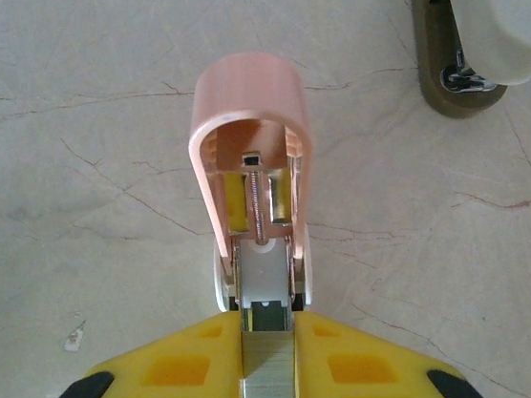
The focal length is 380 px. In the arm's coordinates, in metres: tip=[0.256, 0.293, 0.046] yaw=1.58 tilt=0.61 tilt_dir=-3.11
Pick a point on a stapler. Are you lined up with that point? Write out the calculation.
Stapler: at (268, 359)
Going straight down, the gripper lands at: (267, 332)
Gap right in the image ≈ 0.000 m
Gap up in the image ≈ -0.006 m
Image right, in the arm's axes = (cos(yaw), sin(yaw)) = (cos(1.58), sin(1.58)) = (-0.009, 1.000)
Image up, in the arm's axes = (-sin(yaw), cos(yaw)) = (-1.000, -0.009)
Move = gap right × image right + gap up × image up = 0.000 × (-0.009, 1.000) + (-0.006) × (-1.000, -0.009) = (0.006, 0.000) m
Target = tip + move = (0.256, 0.293) + (0.006, 0.000) = (0.262, 0.293) m
Distance to move = √(0.006² + 0.000²) = 0.006 m
Lined up (within 0.02 m)? 0.006 < 0.02, so yes
